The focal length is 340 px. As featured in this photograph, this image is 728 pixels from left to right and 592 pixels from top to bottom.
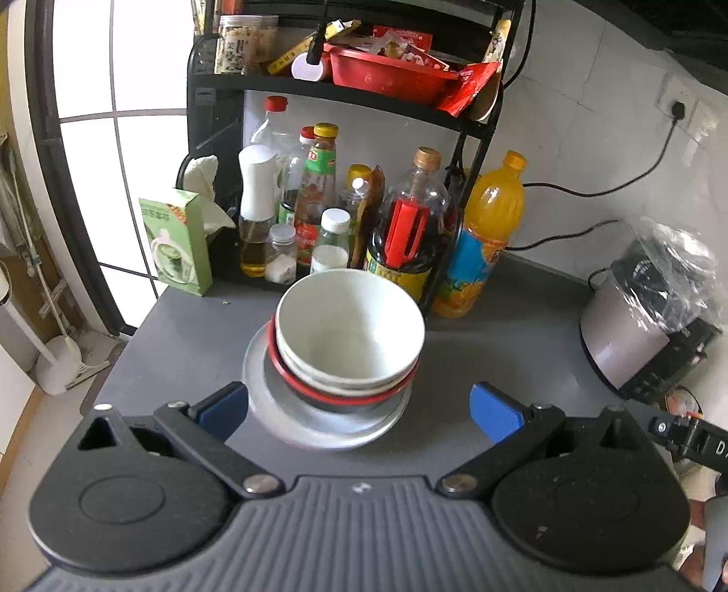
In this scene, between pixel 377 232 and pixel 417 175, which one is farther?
pixel 377 232

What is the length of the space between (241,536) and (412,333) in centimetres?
34.0

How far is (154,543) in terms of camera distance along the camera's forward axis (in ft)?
0.122

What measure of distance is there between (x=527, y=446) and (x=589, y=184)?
67.0 centimetres

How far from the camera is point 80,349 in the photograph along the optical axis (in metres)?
1.188

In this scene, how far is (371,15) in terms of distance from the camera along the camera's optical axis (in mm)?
381

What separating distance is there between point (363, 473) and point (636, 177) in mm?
696

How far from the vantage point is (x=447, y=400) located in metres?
0.471

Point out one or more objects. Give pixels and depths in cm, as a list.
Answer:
- green box (178,242): 43.9 cm
- orange juice bottle (487,237): 45.8 cm
- silver plate (282,415): 36.5 cm
- top bowl (348,330): 42.1 cm
- red-rimmed bowl (346,402): 32.6 cm

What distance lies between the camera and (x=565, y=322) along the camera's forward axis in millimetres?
640

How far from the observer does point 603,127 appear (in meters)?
0.438

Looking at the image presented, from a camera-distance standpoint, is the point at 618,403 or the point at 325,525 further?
the point at 618,403

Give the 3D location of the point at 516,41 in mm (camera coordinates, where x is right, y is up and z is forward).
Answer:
(254, 427, 382)

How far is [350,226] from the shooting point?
497mm

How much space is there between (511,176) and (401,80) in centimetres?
19.7

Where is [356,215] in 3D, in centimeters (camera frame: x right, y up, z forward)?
(-0.7, 13.0, 48.4)

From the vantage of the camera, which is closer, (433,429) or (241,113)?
(433,429)

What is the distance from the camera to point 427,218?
447 mm
